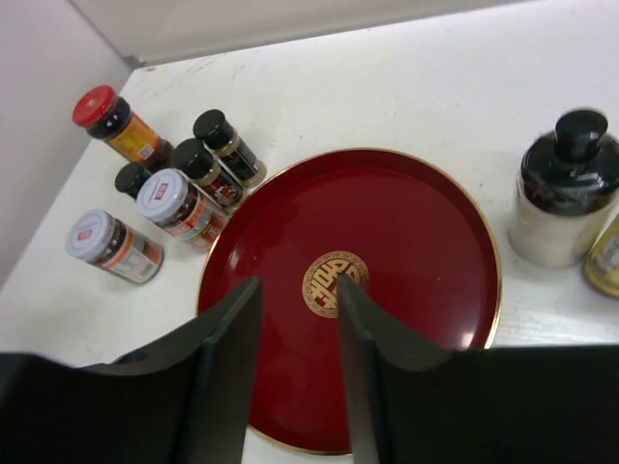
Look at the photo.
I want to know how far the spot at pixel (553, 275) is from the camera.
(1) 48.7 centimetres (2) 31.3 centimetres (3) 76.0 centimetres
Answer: 2
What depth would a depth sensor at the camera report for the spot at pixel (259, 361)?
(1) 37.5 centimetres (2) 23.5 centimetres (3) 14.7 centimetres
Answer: 1
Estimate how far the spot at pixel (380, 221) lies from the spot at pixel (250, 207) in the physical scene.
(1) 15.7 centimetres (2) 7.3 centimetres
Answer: 1
